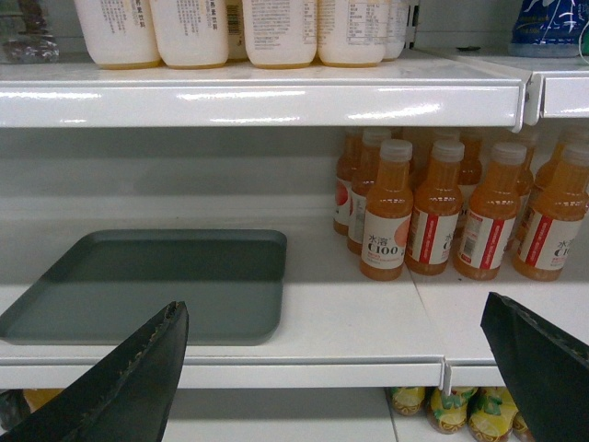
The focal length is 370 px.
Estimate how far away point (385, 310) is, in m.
0.485
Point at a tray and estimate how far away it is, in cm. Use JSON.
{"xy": [227, 290], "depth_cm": 50.9}
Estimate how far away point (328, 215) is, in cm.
70.5
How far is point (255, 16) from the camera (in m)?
0.302
